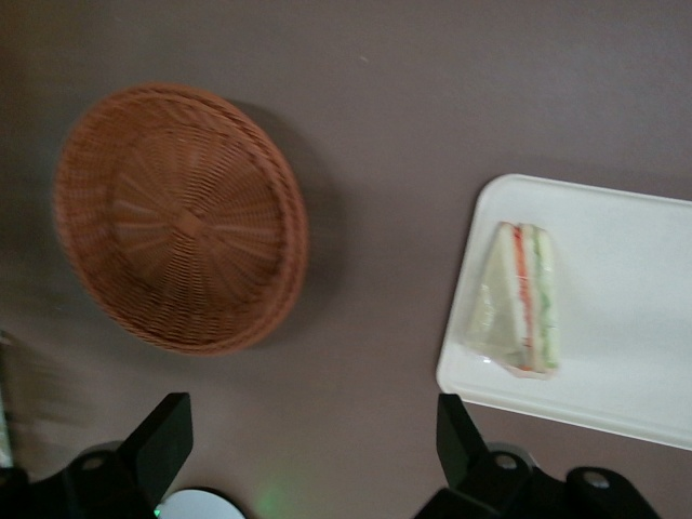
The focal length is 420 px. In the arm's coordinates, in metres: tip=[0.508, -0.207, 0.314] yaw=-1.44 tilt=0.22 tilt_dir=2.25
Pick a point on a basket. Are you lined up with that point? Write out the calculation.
Basket: pixel (181, 218)
Spot straight below the gripper: (388, 235)
Error right in the picture ≈ -0.238 m
Error up in the picture ≈ 0.016 m
Picture right, in the arm's axes = (cos(yaw), sin(yaw)) = (cos(-1.44), sin(-1.44)) = (0.130, -0.991)
Picture up, in the arm's axes = (-sin(yaw), cos(yaw)) = (0.991, 0.130)
Move = error right * picture right + error up * picture up = -0.238 * (0.130, -0.991) + 0.016 * (0.991, 0.130) = (-0.015, 0.238) m
Target = tip + move = (0.508, -0.207) + (-0.015, 0.238) = (0.493, 0.031) m
Length of the move = sqrt((-0.015)^2 + 0.238^2) = 0.238 m
Lined up (within 0.02 m)? 0.238 >= 0.02, so no
